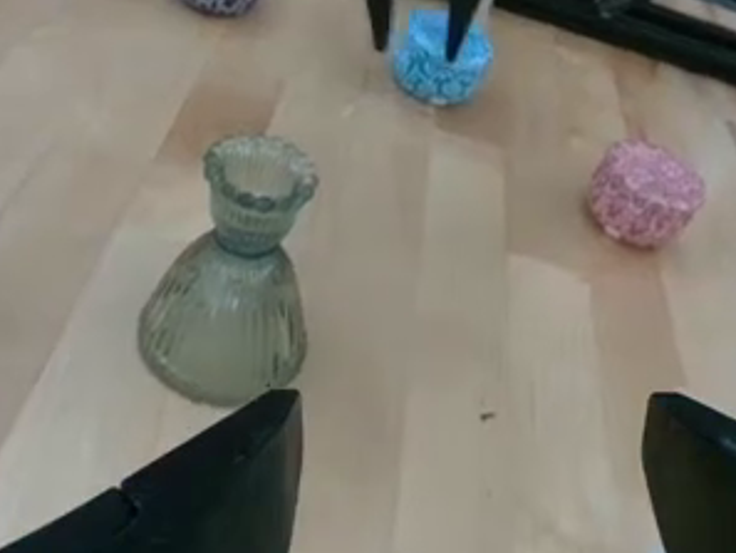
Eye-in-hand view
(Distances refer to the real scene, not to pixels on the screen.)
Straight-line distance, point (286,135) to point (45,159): 13.0 cm.
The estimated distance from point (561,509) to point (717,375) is 14.1 cm.
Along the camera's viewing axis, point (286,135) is 45.8 cm out.
